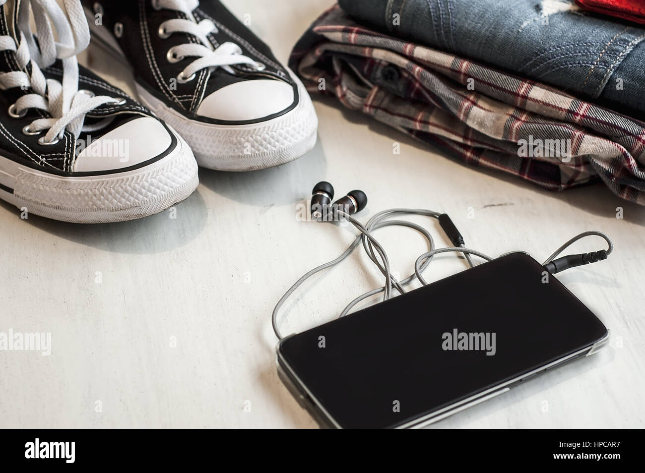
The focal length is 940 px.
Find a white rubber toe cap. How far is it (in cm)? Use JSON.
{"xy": [247, 100], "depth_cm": 55.7}
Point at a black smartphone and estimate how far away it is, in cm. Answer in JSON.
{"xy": [440, 345], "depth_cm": 47.7}
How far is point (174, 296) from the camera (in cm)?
52.3
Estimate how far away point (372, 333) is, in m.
0.48
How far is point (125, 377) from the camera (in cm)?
48.5
